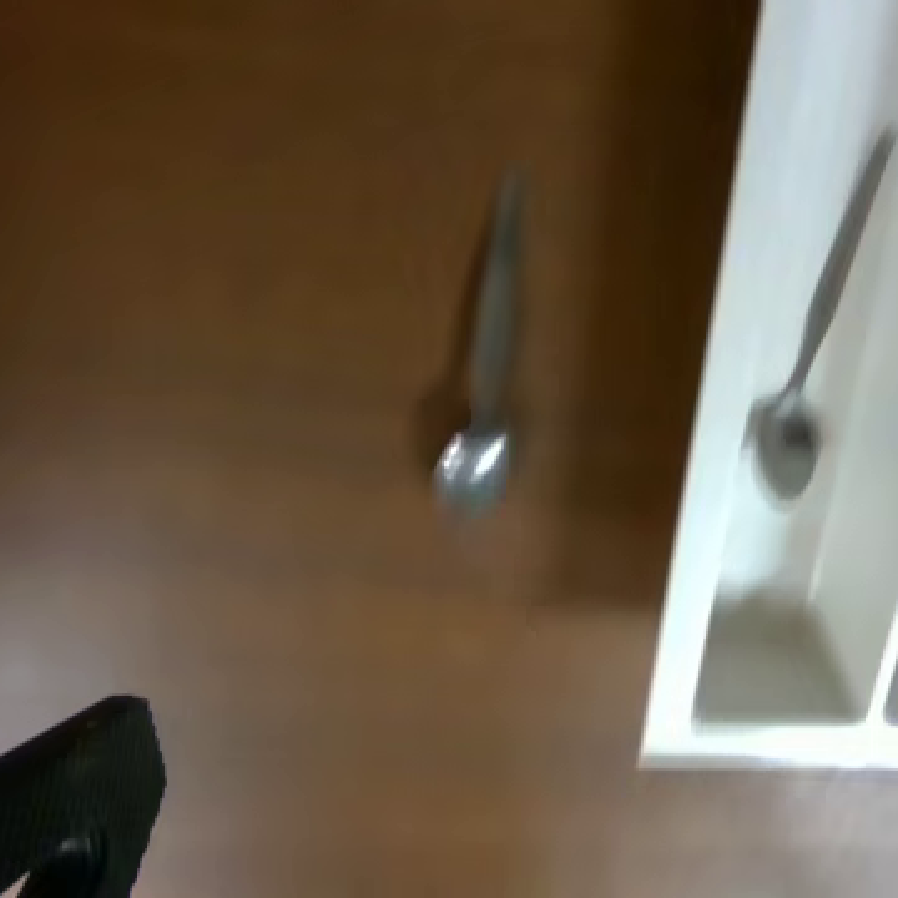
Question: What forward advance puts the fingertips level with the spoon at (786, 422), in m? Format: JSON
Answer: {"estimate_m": 0.229}

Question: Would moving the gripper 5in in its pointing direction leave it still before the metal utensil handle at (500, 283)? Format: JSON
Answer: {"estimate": true}

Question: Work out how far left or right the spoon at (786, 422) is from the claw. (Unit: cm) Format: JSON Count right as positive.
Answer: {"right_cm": 9.7}

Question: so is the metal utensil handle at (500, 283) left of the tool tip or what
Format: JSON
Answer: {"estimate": true}

